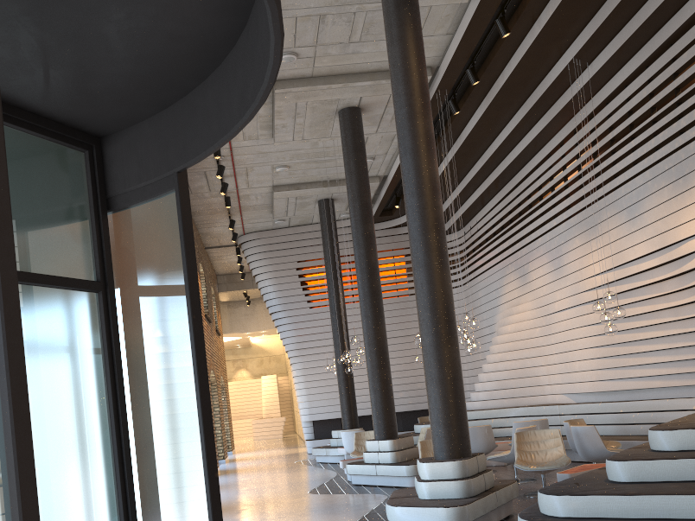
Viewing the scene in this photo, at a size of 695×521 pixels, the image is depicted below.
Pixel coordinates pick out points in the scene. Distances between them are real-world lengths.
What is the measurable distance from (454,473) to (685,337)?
499cm

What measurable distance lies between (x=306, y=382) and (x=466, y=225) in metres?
5.88

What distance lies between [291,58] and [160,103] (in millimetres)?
7844

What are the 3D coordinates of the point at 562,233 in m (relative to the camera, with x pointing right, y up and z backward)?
(3.58, 0.42, -13.16)

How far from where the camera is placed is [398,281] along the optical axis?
66.8 feet

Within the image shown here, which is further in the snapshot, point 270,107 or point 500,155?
point 500,155

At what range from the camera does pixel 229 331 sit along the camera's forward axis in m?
32.7

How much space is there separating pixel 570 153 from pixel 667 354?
12.2 ft

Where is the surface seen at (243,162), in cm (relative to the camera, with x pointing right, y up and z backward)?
(-201, 187, -1498)

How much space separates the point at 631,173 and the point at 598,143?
4.06 ft

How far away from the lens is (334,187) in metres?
17.0

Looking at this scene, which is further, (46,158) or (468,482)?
(468,482)

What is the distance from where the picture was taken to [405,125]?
26.1ft

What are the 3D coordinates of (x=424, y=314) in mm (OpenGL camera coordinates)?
(769, -545, -7641)

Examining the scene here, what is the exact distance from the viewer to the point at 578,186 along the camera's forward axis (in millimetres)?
12461

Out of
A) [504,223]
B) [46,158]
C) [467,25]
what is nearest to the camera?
[46,158]

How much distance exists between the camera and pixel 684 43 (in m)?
9.52

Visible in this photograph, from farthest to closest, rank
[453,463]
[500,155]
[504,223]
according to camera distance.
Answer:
1. [504,223]
2. [500,155]
3. [453,463]

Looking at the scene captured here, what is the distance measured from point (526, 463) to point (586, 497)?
405 cm

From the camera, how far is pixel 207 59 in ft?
9.63

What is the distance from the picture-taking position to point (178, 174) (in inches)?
129

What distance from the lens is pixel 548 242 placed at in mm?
13782

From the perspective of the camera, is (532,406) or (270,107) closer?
(270,107)
